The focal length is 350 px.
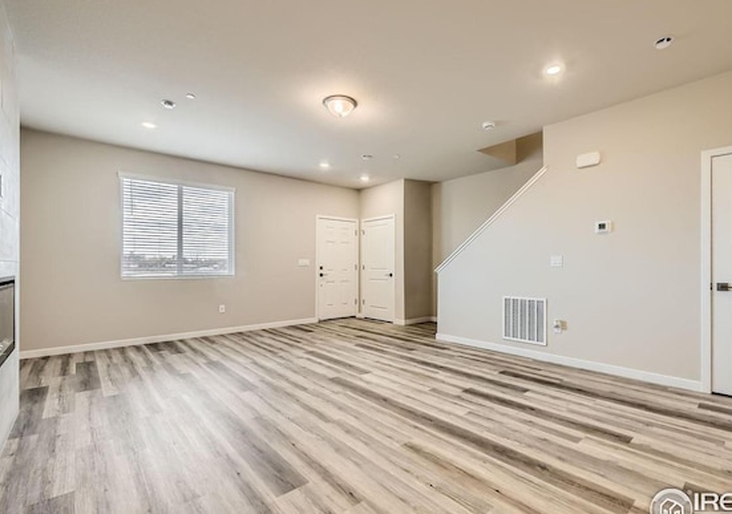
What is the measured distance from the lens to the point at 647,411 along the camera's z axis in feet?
8.35

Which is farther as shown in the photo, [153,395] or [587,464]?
[153,395]

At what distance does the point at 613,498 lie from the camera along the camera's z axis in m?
1.59

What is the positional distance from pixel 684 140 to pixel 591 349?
2.18 meters

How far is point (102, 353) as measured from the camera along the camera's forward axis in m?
4.75

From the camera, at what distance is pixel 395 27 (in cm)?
256

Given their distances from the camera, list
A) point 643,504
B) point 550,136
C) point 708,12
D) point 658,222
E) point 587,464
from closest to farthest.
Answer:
point 643,504
point 587,464
point 708,12
point 658,222
point 550,136

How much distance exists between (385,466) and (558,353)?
9.32 feet

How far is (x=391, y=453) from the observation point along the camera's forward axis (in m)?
2.09

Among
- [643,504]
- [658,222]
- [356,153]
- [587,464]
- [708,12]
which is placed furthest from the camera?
[356,153]

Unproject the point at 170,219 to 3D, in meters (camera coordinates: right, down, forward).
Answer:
(-2.96, -0.55, 5.66)

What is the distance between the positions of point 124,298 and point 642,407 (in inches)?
244

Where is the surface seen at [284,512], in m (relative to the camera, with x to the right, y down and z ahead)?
(-0.37, 1.18, 1.61)

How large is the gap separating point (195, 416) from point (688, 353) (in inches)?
167

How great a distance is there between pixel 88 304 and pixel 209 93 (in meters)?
3.39

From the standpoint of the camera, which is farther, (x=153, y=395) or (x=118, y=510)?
(x=153, y=395)

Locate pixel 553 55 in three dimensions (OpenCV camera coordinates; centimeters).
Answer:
(150, -160, 280)

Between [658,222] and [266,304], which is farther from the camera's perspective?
[266,304]

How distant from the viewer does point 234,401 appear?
119 inches

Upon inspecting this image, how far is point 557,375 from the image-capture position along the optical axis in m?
3.44

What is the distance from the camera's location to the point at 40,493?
1.84 m

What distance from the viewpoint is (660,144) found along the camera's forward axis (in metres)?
3.23

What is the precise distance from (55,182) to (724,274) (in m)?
7.38
